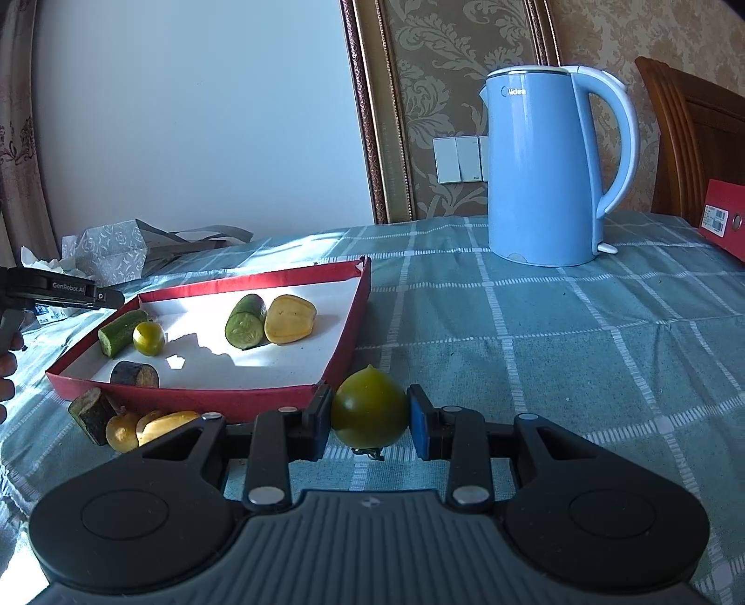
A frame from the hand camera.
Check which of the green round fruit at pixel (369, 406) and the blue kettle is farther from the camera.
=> blue kettle
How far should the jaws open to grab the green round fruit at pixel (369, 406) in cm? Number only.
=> 3.0
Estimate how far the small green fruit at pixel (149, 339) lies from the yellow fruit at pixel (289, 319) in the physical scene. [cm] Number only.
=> 14.8
